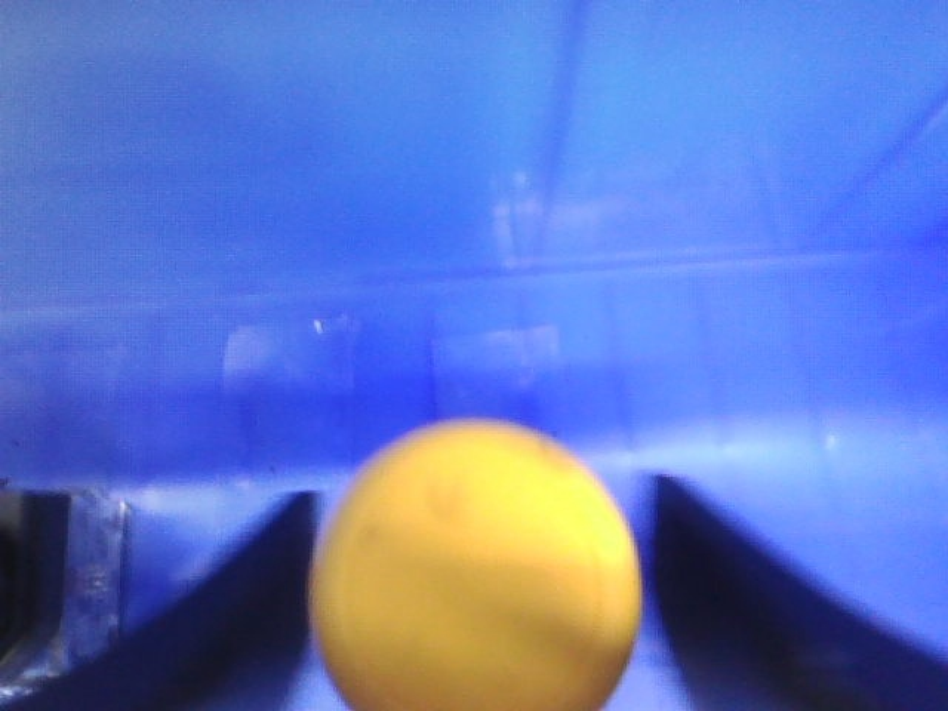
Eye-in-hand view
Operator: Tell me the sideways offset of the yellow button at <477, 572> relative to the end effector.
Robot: left 0.2 centimetres
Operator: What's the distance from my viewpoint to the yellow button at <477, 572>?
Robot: around 8.8 centimetres
